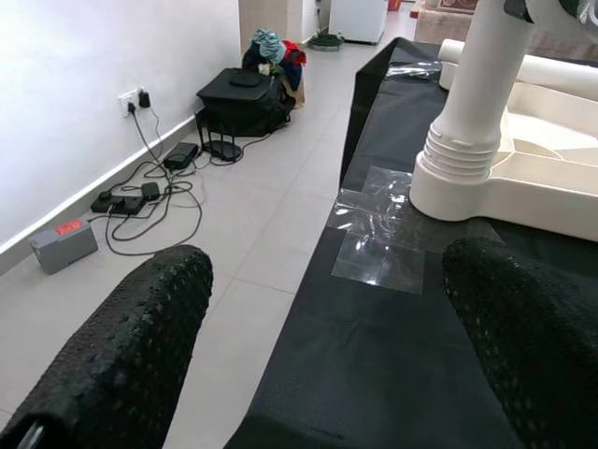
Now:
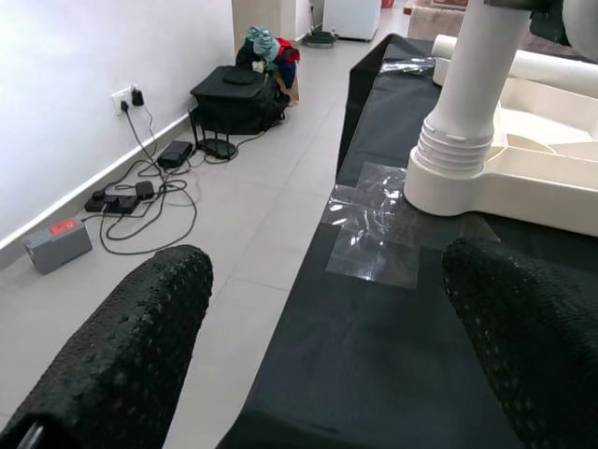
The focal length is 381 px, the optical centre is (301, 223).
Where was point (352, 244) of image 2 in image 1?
[358, 249]
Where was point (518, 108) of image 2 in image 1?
[525, 113]
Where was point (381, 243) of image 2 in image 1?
[387, 248]
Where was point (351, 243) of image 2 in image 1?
[357, 248]
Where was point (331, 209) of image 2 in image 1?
[336, 213]
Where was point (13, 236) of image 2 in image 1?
[20, 235]
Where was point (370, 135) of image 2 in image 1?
[376, 139]
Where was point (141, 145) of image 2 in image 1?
[147, 146]
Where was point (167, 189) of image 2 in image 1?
[173, 190]
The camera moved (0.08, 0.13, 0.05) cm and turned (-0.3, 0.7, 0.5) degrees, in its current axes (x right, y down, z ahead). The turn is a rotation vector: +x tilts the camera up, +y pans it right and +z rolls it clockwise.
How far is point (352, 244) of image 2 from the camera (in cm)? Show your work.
In image 1: (358, 249)
Lens distortion: small
Corrected for the turn = (358, 249) rotated by (0.3, -0.7, -0.5) degrees = (353, 246)
Shift in y = 246 - 244 = 2 px, too small to triangulate
Depth by eye ≈ 26.1 cm
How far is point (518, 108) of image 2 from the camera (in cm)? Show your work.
In image 1: (525, 113)
Lens distortion: small
Corrected for the turn = (525, 113) rotated by (0.3, -0.7, -0.5) degrees = (518, 110)
Shift in y = 110 - 108 = 2 px, too small to triangulate
Depth by eye ≈ 48.5 cm
